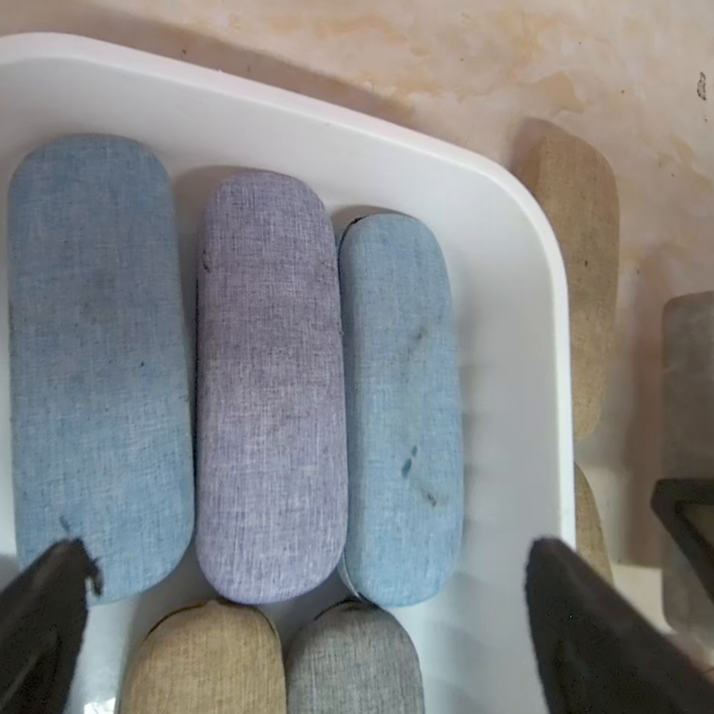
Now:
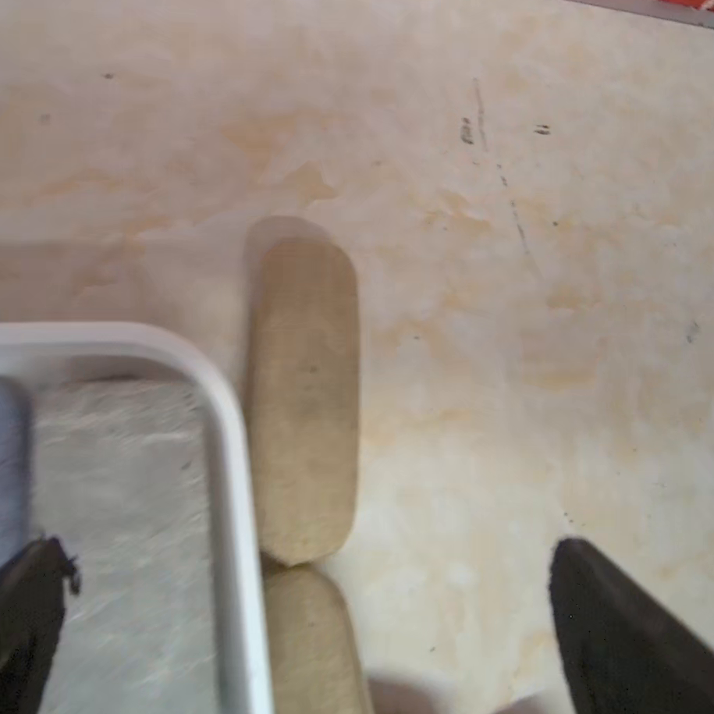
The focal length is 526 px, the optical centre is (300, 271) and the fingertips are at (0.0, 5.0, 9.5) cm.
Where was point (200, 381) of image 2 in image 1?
[536, 230]
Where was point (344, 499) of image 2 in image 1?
[598, 392]
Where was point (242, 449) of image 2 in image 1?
[566, 301]
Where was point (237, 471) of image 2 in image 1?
[561, 320]
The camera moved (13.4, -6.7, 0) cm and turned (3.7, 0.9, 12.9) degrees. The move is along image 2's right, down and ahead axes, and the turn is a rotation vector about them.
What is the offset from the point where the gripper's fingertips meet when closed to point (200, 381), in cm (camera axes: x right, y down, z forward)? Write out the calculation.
Match in image 1: (536, 230)
Lens distortion: small
Corrected for the turn = (536, 230) rotated by (-3.7, -0.9, -12.9) degrees = (514, 214)
Shift in x = 514 - 200 = 314 px
Pixels from centre = 514 - 300 = 214 px
Depth = (focal length · move right - pixels from centre · move ahead) / shift = (526 · 13.4 - 214 · 0) / 314 = (7048.4 - 0) / 314 = 7048.4 / 314 = 22.4 cm
Right of the camera ≈ -4.3 cm
Down from the camera ≈ 4.4 cm
From the fingertips = (right, down, depth) - fingertips = (-4.3, 4.4, 22.4) - (0.0, 5.0, 9.5) = (-4.3, -0.6, 12.9) cm
Would closing now pinch that exact spot? no
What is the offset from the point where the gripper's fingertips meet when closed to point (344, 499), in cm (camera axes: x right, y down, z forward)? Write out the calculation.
Match in image 1: (598, 392)
Lens distortion: small
Corrected for the turn = (598, 392) rotated by (-3.7, -0.9, -12.9) degrees = (614, 357)
Shift in x = 614 - 344 = 270 px
Pixels from centre = 614 - 300 = 314 px
Depth = (focal length · move right - pixels from centre · move ahead) / shift = (526 · 13.4 - 314 · 0) / 270 = (7048.4 - 0) / 270 = 7048.4 / 270 = 26.1 cm
Right of the camera ≈ 2.2 cm
Down from the camera ≈ 10.6 cm
From the fingertips = (right, down, depth) - fingertips = (2.2, 10.6, 26.1) - (0.0, 5.0, 9.5) = (2.2, 5.6, 16.6) cm
Would closing now pinch that exact spot? no
